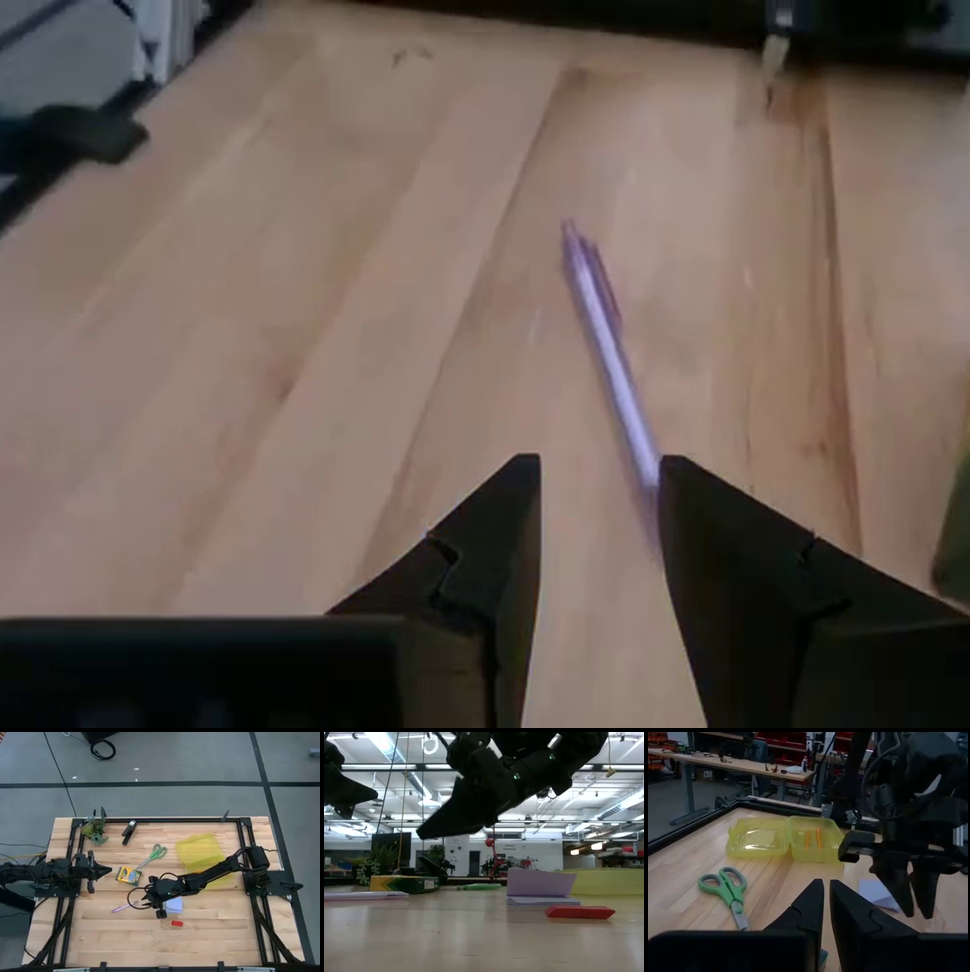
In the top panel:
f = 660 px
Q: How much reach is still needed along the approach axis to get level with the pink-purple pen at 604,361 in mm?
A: About 119 millimeters.
